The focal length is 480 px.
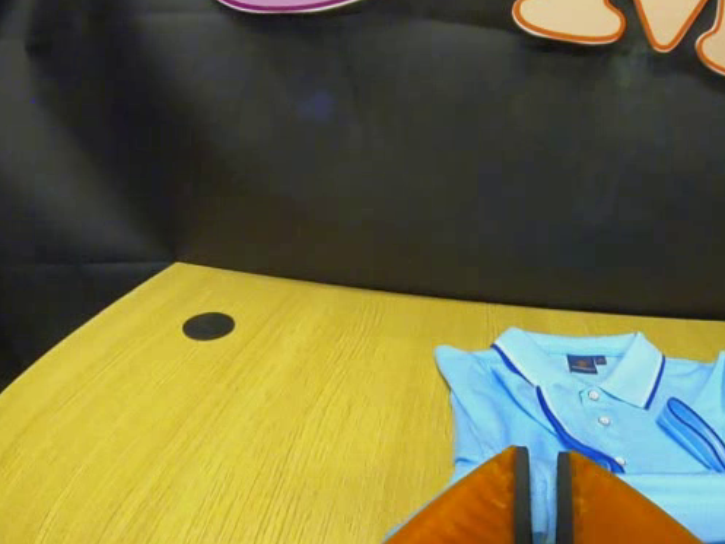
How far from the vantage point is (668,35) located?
332 millimetres

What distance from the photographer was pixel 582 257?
46.7 cm

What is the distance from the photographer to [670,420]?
10.89 inches

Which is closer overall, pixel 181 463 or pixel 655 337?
pixel 181 463

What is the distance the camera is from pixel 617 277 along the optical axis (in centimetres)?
46.7

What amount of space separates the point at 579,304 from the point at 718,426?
0.252m

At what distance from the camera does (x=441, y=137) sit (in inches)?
17.48

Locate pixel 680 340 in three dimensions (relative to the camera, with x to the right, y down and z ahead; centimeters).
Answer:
(33.5, 8.9, 41.2)

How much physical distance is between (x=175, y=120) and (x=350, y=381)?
1.242ft

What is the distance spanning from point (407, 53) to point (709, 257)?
16.74 inches

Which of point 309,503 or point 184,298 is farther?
point 184,298

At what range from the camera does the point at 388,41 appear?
40.9 cm

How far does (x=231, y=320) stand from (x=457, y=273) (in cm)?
25.2

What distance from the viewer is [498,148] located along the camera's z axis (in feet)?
1.427

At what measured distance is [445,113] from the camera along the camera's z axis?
0.431 m

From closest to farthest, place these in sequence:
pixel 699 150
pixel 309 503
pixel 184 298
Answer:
1. pixel 309 503
2. pixel 699 150
3. pixel 184 298

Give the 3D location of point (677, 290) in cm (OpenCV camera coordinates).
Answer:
(36.4, 2.8, 45.5)

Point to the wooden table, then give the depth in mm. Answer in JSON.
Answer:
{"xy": [200, 460], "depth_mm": 287}
